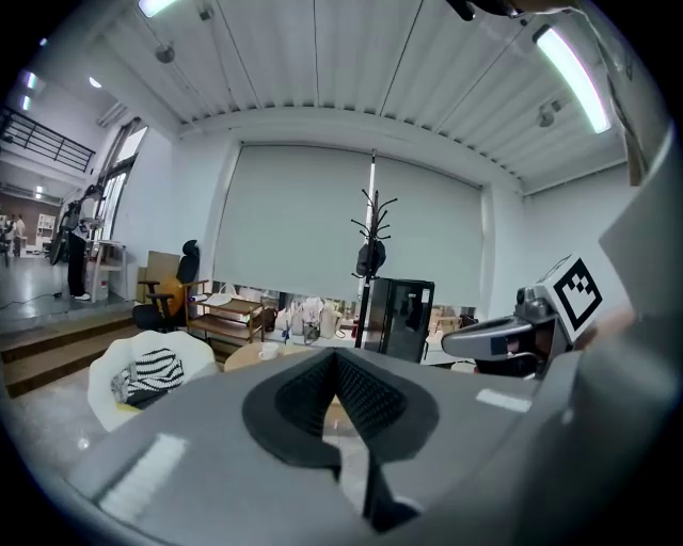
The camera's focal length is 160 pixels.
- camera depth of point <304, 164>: 171 cm.
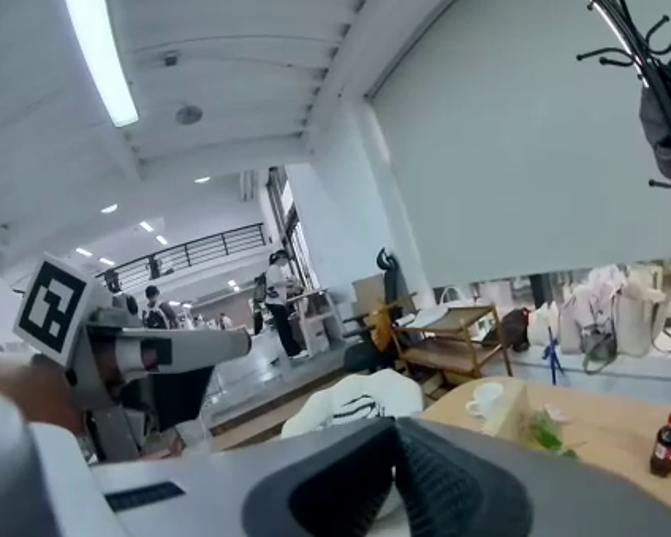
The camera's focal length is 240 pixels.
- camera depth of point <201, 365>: 18 cm.
